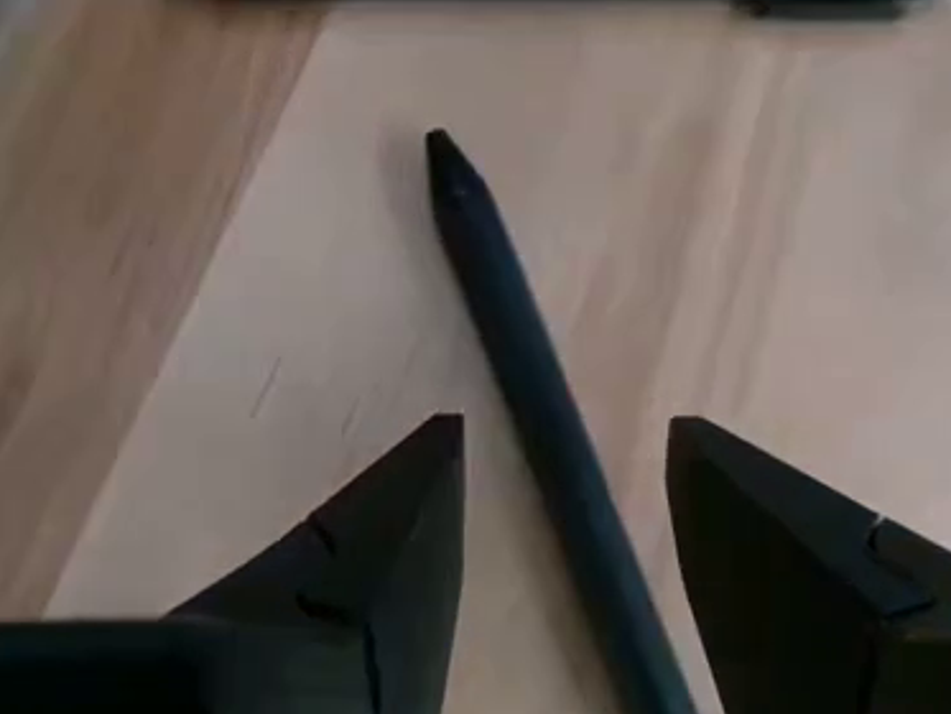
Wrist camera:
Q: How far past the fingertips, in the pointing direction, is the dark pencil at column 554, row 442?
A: 1.4 centimetres more.
